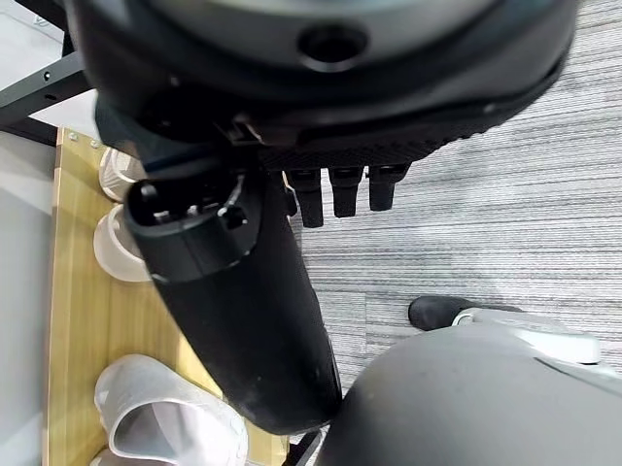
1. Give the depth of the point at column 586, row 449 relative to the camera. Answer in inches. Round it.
3 in
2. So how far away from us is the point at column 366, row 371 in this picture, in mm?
108 mm
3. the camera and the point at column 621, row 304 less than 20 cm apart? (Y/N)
N
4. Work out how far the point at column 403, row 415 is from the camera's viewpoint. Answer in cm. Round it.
8 cm
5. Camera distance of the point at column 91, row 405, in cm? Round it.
40 cm
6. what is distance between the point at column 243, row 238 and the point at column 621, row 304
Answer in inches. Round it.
25 in
